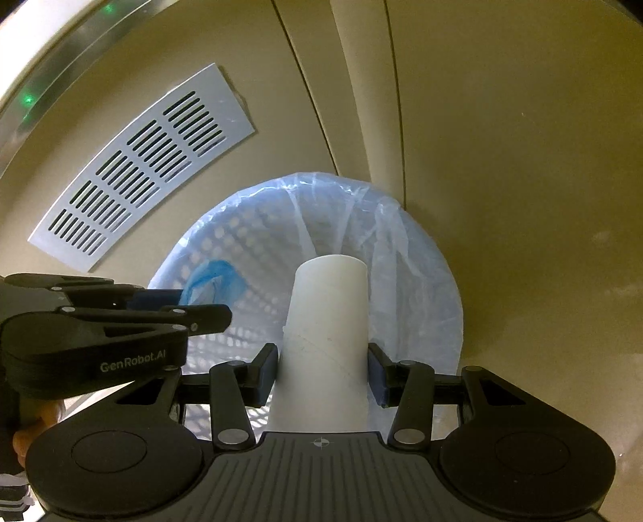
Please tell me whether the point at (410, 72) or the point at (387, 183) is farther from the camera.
The point at (387, 183).
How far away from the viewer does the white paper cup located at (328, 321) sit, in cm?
Around 13.6 cm.
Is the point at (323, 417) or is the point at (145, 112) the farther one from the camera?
The point at (145, 112).
